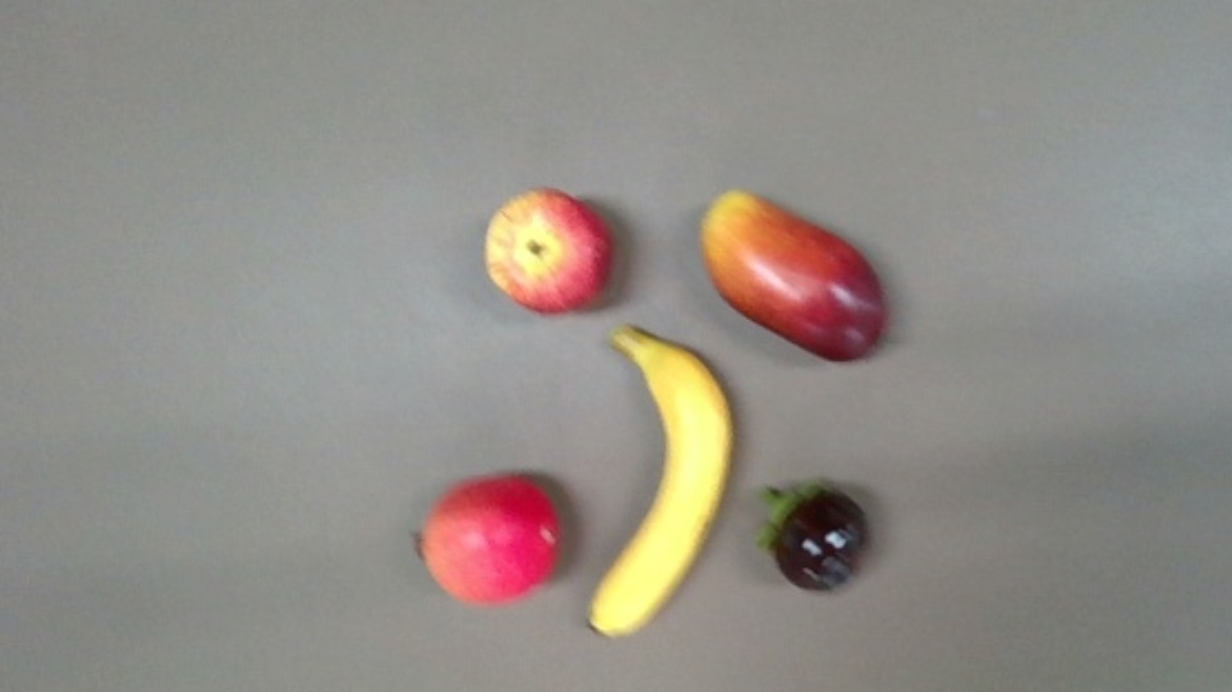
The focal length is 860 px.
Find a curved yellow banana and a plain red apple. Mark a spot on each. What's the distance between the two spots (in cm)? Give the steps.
Curved yellow banana: at (693, 406), depth ≈ 50.6 cm
Plain red apple: at (549, 245), depth ≈ 47.1 cm
Offset in the image plane ≈ 11.7 cm
Depth offset = 50.6 - 47.1 = 3.5 cm
Total distance = √(offset in the image plane² + depth offset²) = √(11.7² + 3.5²) = 12.2 cm
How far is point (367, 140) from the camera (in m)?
0.535
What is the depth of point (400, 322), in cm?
54.9
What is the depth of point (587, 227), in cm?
47.5
